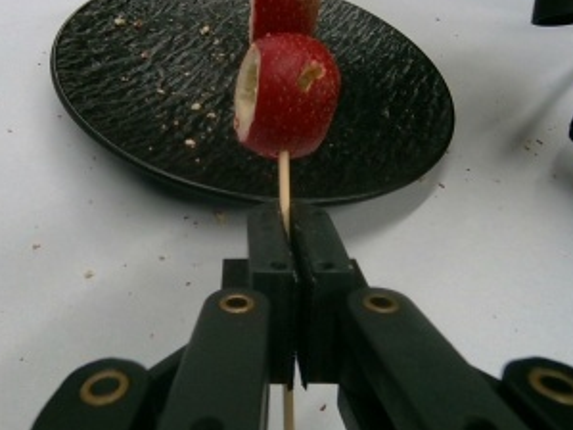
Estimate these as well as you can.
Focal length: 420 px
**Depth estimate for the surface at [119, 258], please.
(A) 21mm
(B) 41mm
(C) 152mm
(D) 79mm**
C

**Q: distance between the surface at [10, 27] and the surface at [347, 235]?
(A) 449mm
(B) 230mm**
B

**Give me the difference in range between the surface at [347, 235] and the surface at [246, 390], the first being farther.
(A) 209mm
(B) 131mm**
B

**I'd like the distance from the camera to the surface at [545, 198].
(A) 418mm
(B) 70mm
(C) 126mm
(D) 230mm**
D

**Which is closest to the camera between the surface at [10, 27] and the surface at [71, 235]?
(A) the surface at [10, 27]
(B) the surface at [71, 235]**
B

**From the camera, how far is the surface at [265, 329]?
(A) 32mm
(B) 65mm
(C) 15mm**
B

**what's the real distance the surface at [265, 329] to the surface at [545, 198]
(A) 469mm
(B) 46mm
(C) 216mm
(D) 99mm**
C

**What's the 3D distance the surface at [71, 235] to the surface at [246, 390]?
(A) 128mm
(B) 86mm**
A

